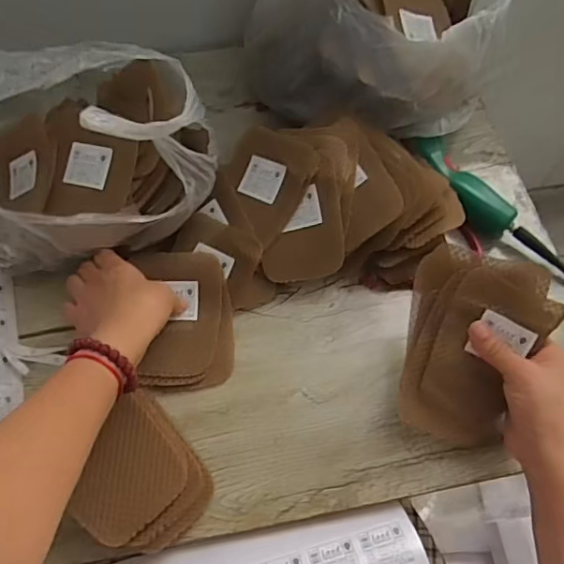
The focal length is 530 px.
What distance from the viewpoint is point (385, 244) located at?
0.539m

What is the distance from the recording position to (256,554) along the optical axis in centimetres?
43.1

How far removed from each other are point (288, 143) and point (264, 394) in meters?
0.256

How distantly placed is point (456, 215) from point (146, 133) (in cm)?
31.9

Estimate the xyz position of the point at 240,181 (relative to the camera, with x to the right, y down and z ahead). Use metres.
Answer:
(-0.044, -0.105, 0.567)

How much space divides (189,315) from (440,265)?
245 millimetres

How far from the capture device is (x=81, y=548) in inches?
17.02

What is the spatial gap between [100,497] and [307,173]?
349 mm

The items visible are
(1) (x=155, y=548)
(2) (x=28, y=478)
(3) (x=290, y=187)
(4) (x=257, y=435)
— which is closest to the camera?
(2) (x=28, y=478)

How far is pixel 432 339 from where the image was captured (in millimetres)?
462

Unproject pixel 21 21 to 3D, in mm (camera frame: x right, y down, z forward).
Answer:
(-348, -346, 724)

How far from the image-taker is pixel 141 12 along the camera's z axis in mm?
786

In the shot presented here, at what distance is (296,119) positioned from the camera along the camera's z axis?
63.0 cm

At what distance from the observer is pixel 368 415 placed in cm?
49.4

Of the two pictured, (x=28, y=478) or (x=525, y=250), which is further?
(x=525, y=250)

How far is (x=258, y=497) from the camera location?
45.7 centimetres

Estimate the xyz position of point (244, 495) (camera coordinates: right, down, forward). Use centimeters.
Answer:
(-3.3, 18.9, 45.8)

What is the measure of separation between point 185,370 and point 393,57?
0.364 m

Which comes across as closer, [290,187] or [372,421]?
[372,421]

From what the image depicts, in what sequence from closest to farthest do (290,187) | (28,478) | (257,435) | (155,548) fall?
(28,478) → (155,548) → (257,435) → (290,187)

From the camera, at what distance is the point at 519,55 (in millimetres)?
1896

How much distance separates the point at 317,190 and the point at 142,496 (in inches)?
12.76

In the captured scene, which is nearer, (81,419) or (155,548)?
(81,419)
